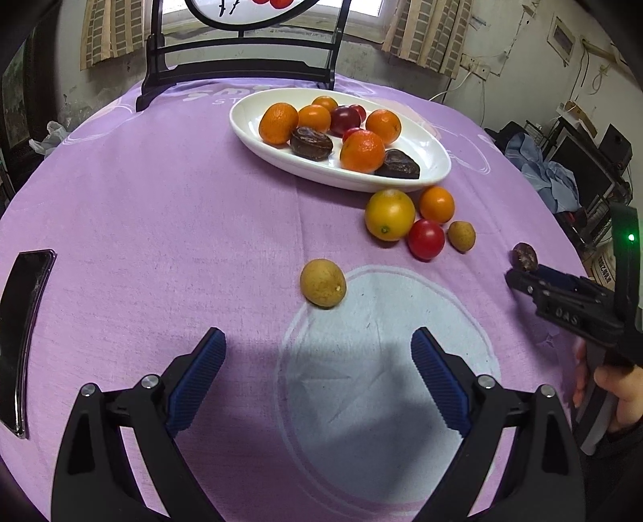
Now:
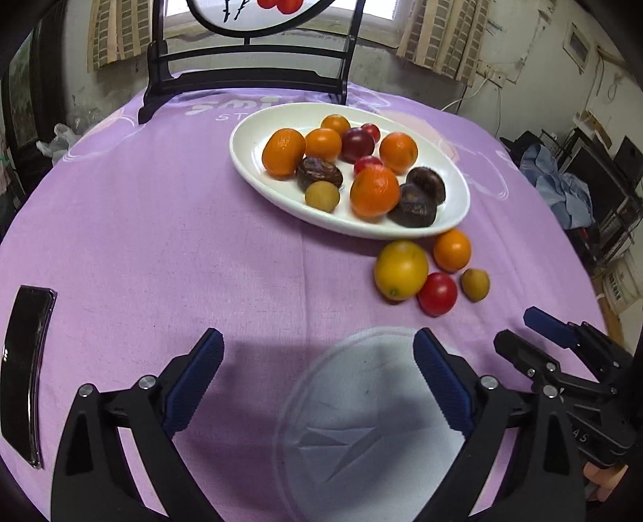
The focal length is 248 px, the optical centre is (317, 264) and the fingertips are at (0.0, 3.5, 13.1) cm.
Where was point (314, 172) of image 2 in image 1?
[307, 138]
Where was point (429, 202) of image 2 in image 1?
[412, 163]
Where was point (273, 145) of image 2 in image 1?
[270, 116]
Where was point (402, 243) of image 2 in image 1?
[390, 189]
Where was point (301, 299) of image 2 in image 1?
[298, 240]
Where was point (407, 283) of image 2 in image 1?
[396, 222]
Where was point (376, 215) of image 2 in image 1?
[365, 172]
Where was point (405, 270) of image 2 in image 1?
[393, 211]
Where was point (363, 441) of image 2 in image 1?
[367, 374]
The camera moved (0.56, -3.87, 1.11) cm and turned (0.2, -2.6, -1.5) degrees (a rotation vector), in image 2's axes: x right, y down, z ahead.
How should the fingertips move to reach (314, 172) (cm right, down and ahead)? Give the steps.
Same point in image 1: (307, 138)
Lens distortion: too large to triangulate
Depth ~ 19.4 cm
Right of the camera ~ -0.3 cm
Down from the camera ~ -7.6 cm
From the fingertips = (right, down, depth) - fingertips = (-0.3, -7.6, 19.4) - (0.0, 3.5, 13.1) = (-0.3, -11.1, 6.3) cm
Between the fingers? no
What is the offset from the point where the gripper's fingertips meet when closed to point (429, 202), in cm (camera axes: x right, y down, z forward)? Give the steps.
Same point in image 1: (412, 163)
Lens distortion: too large to triangulate
Depth ~ 19.4 cm
Right of the camera ~ 9.7 cm
Down from the camera ~ -5.4 cm
From the fingertips = (right, down, depth) - fingertips = (9.7, -5.4, 19.4) - (0.0, 3.5, 13.1) = (9.7, -8.9, 6.3) cm
Between the fingers? no
